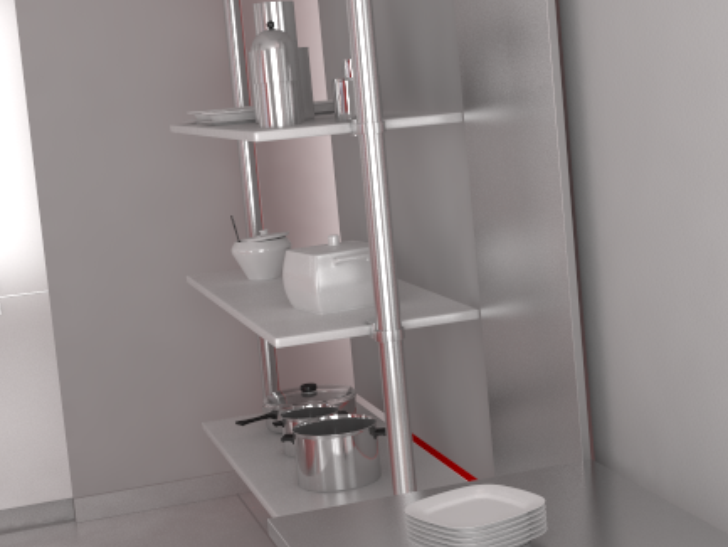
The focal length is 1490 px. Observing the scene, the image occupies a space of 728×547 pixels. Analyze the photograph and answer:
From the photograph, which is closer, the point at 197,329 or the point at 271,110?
the point at 271,110

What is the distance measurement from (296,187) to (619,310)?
279 cm

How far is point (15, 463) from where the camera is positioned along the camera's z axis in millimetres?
5582

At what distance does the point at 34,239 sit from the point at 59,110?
0.48m

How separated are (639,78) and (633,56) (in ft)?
0.16

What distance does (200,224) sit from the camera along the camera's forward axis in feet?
18.6

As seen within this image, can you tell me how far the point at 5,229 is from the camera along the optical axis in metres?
5.48

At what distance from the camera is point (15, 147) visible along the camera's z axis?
546cm

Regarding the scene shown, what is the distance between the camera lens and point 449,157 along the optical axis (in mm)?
4067

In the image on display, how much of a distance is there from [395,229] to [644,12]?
1.96m

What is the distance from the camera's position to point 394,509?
302cm

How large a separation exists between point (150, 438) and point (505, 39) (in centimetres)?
284

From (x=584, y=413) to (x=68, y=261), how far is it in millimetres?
2831

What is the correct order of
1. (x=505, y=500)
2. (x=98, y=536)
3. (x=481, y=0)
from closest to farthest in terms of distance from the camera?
(x=505, y=500), (x=481, y=0), (x=98, y=536)

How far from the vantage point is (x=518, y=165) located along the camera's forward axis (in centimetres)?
336

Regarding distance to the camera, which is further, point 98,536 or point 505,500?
point 98,536

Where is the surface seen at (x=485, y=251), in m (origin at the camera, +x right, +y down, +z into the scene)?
(0.30, -0.05, 3.67)

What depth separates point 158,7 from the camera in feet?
18.2

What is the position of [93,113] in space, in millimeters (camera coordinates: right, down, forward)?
(-977, -582, 5517)

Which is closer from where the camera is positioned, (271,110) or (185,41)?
(271,110)

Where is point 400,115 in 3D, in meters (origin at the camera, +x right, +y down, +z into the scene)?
(0.10, -0.42, 3.95)

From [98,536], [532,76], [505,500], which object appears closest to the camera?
[505,500]

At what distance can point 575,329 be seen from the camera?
3178mm
